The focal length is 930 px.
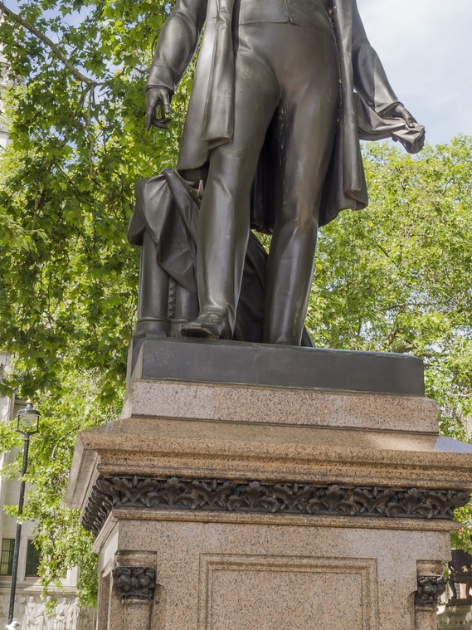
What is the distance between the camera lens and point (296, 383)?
152 inches

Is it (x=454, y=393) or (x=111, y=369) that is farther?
(x=454, y=393)

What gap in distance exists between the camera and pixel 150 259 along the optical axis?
4.48 metres

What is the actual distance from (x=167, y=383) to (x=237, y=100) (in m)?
1.40

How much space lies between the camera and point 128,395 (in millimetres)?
4012

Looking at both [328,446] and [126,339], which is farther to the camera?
[126,339]

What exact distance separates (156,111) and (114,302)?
7540mm

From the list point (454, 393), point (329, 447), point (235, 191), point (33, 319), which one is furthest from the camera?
point (454, 393)

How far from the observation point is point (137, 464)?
3.47m

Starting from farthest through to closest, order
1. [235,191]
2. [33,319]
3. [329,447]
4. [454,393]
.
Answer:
1. [454,393]
2. [33,319]
3. [235,191]
4. [329,447]

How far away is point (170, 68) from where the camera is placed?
439 cm

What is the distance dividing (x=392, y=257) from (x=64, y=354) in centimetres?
1106

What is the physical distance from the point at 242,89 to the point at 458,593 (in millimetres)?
25581

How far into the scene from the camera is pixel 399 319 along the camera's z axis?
844 inches

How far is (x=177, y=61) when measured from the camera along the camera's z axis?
444 centimetres

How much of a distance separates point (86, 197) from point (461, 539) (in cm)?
1105

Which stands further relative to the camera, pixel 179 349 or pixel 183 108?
pixel 183 108

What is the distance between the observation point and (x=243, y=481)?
3550mm

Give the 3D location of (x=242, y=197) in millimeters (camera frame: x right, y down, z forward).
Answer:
(30, -533, 4217)

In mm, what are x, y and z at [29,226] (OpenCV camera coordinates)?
(-2637, -1136, 11912)

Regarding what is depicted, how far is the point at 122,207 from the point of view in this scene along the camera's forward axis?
12.1m

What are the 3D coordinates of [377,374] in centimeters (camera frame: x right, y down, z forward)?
(60, 25, 394)

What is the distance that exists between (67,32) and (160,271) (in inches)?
370
